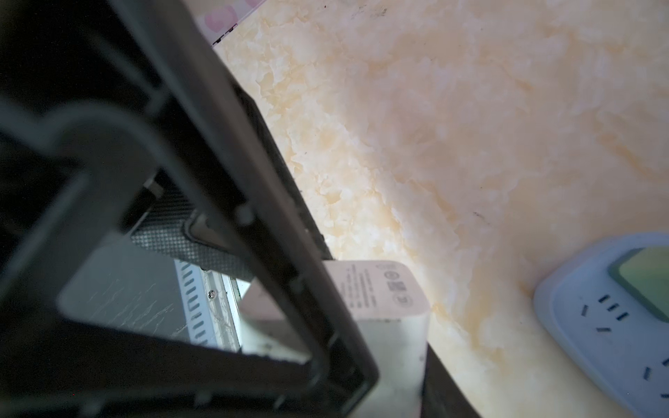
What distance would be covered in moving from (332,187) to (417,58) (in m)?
0.174

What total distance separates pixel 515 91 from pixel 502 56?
1.62 inches

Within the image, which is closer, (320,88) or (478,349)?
(478,349)

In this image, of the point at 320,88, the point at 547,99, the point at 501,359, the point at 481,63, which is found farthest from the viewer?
the point at 320,88

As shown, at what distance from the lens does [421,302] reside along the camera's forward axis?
0.064m

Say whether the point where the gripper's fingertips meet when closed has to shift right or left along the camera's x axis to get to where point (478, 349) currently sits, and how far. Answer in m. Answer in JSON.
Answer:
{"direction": "right", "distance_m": 0.129}

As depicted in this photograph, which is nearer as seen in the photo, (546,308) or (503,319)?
(546,308)

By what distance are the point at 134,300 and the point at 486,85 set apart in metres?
0.529

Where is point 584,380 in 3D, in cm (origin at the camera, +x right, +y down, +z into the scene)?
(19.4, 12.2, 17.9)

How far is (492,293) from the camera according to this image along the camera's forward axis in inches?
8.23

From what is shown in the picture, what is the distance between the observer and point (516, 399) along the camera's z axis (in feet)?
0.624

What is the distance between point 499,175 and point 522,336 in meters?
0.134

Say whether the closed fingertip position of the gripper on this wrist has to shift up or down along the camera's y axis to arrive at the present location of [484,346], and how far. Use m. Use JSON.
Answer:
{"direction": "down", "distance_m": 0.061}

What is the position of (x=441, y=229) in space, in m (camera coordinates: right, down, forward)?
(0.108, 0.018, 0.233)

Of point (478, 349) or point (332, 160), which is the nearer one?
point (478, 349)

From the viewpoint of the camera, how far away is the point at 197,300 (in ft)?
1.018

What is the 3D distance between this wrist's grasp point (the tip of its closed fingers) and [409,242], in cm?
16.8

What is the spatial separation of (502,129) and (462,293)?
0.512 feet

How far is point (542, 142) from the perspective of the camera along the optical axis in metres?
0.218

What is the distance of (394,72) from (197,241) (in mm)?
283

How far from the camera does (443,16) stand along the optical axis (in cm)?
27.4

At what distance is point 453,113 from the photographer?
250mm

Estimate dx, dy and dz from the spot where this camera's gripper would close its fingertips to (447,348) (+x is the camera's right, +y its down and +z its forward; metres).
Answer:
(0.105, 0.067, 0.118)

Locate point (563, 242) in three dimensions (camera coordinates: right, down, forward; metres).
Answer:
(0.197, 0.026, 0.199)

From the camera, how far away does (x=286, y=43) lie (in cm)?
34.9

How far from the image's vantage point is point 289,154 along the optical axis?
0.310m

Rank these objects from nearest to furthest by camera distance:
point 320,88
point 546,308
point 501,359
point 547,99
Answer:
point 546,308 → point 501,359 → point 547,99 → point 320,88
